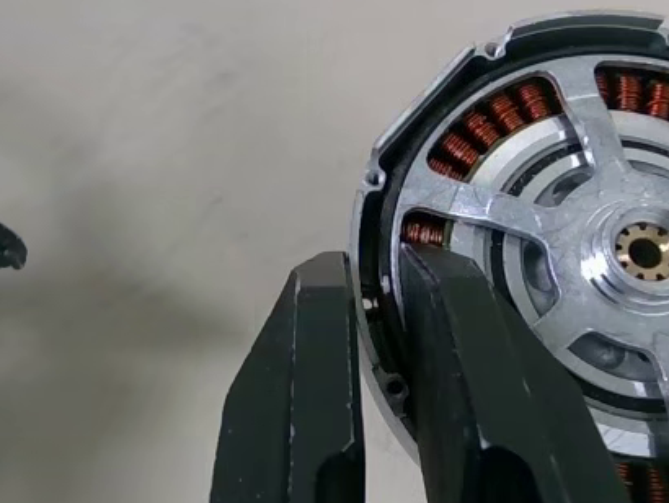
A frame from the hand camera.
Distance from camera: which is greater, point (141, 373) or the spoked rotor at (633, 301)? Point (141, 373).
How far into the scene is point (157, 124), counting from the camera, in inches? ~6.8 in.
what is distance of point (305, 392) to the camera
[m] ~0.067 m.
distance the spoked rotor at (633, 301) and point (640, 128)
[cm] ~2.7 cm.
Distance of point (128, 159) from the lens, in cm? ~17.1 cm.
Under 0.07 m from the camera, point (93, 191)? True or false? False.
